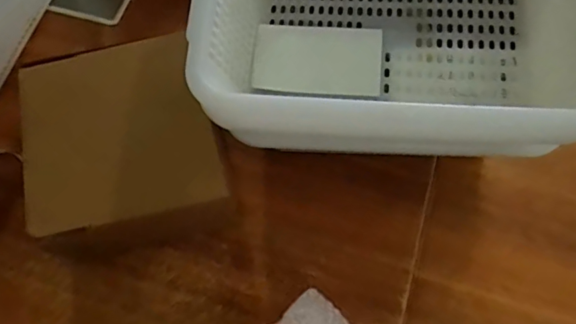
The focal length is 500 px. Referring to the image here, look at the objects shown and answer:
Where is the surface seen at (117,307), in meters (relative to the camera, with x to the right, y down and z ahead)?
(-0.193, 0.164, 0.568)

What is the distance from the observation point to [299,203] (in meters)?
0.583

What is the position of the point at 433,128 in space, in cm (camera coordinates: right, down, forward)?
(12.6, -2.9, 43.3)

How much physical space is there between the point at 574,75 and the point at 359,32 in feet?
0.675

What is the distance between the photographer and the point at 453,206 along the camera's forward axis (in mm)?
599

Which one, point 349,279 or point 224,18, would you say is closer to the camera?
point 224,18

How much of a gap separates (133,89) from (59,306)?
260mm

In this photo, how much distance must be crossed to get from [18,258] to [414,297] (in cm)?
45.5

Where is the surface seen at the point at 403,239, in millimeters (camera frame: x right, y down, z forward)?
(133, 90, 580)

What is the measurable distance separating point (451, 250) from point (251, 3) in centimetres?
35.2

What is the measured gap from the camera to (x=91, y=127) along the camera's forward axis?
53.0cm

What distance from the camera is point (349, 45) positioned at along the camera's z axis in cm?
52.2

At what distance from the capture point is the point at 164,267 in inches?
22.84

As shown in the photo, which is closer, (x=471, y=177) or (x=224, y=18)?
(x=224, y=18)

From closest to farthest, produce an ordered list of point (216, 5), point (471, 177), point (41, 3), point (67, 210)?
point (216, 5) → point (67, 210) → point (471, 177) → point (41, 3)

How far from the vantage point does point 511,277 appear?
1.852 ft

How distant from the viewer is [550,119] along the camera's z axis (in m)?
0.392

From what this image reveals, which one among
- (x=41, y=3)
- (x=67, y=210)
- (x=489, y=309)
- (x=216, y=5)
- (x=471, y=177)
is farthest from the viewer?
(x=41, y=3)

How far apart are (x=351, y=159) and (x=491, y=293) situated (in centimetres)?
22.0

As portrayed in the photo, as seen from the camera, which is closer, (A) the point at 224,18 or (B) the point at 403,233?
(A) the point at 224,18

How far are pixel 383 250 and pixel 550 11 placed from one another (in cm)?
30.2

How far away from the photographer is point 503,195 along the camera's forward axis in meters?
0.612

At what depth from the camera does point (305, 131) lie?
0.452 meters
